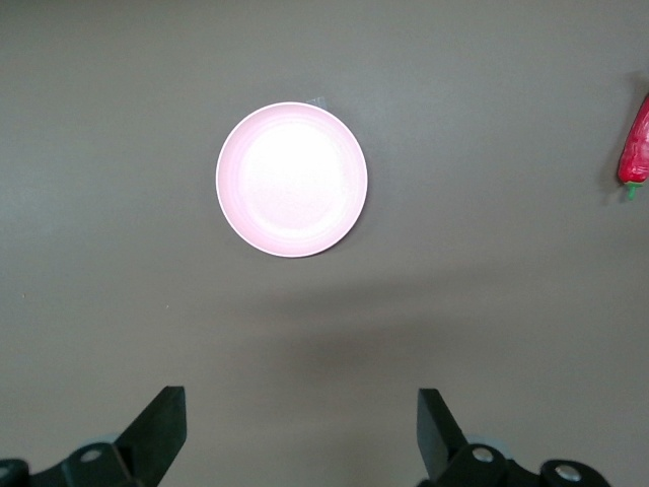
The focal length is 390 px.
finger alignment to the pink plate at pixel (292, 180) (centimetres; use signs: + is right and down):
[-3.7, -12.0]
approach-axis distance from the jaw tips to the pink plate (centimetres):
36.7
